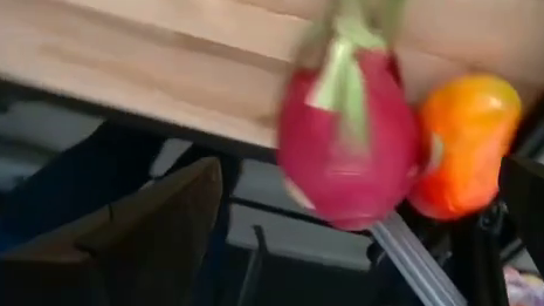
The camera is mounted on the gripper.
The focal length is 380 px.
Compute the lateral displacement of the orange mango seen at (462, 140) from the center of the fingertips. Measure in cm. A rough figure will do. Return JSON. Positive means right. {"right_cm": 7}
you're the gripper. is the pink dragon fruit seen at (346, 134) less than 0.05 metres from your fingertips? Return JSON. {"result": false}
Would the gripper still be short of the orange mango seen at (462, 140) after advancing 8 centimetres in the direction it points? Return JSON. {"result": true}
